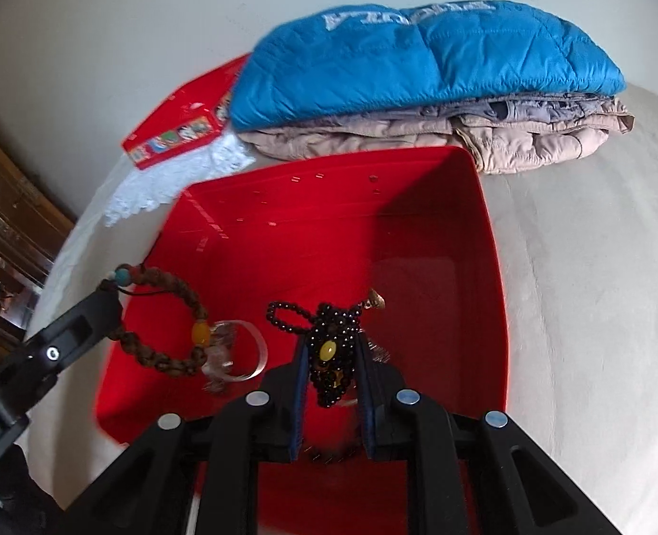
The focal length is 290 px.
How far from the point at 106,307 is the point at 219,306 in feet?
0.504

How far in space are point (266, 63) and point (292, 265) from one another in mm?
253

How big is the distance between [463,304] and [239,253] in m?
0.204

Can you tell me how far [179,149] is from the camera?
0.403 metres

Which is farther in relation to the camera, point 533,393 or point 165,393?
point 165,393

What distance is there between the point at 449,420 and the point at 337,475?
12.2 cm

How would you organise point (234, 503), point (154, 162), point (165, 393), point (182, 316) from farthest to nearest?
point (154, 162) > point (182, 316) > point (165, 393) > point (234, 503)

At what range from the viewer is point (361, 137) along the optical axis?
0.287 m

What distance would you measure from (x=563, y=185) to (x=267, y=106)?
1.035ft

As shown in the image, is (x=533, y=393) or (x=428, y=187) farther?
(x=428, y=187)

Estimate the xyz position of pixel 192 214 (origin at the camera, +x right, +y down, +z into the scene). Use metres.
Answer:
(-0.132, -0.051, 0.258)

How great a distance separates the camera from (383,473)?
0.142 meters

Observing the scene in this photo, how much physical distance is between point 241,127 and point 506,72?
0.298 metres

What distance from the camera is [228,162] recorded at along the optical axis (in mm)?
352

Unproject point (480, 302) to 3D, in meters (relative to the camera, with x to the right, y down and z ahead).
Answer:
(0.087, 0.020, 0.152)

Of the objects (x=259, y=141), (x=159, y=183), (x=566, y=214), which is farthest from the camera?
(x=159, y=183)

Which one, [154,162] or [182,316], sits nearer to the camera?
[182,316]

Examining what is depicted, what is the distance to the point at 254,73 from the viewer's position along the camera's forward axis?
0.950 ft

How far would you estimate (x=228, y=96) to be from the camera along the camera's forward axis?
385 mm

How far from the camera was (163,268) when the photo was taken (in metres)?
0.227

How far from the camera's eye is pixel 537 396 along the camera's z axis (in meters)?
0.134

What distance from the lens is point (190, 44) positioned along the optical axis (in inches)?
17.25

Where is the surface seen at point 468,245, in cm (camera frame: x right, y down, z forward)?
(9.7, -1.6, 18.7)
